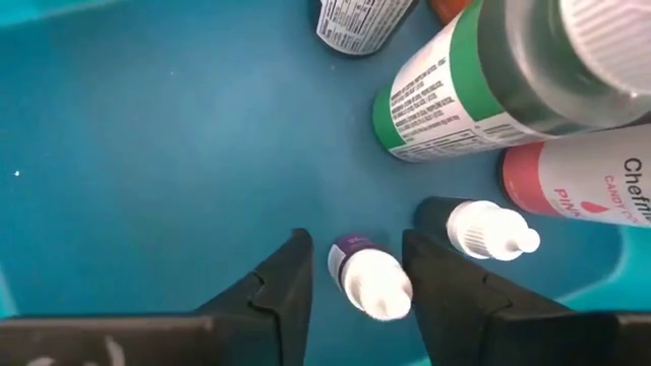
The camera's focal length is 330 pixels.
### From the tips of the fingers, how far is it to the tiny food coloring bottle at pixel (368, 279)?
0.024 m

